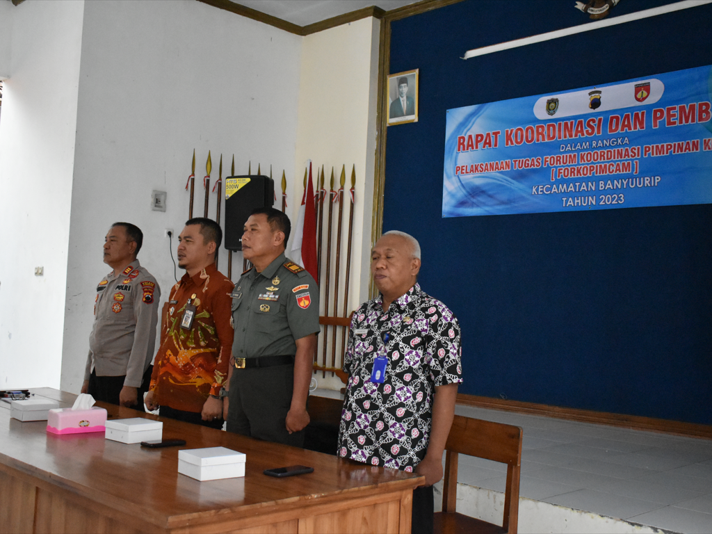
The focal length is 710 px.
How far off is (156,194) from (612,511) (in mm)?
4572

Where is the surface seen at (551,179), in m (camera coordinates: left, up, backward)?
(-1.48, 0.66, -5.34)

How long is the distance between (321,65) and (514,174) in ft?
7.89

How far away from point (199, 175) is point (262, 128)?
32.5 inches

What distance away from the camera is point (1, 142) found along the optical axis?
6.56m

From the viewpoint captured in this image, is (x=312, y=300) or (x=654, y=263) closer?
(x=312, y=300)

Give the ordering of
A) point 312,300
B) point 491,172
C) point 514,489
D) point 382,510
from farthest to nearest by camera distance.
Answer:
point 491,172 → point 312,300 → point 514,489 → point 382,510

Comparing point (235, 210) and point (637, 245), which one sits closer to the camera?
point (637, 245)

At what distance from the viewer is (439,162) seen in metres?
6.11

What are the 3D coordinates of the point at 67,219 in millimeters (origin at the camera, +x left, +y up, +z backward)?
(2272, 375, -5596)

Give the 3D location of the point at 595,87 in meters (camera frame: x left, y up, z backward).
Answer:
(-1.75, 1.31, -5.17)

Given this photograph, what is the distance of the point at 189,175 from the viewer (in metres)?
6.32

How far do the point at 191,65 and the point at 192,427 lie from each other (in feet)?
15.4

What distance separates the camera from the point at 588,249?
5.15 m

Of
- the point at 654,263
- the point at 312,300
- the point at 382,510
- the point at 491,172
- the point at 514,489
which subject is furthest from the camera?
the point at 491,172

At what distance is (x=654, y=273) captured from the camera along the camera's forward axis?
483cm

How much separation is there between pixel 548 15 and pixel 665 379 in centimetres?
286

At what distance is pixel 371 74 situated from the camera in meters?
6.48

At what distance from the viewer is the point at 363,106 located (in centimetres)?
648

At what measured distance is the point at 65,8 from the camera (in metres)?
5.83

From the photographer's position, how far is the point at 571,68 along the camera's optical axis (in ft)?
17.5

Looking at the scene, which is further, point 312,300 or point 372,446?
point 312,300

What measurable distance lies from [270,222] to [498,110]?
3344 mm
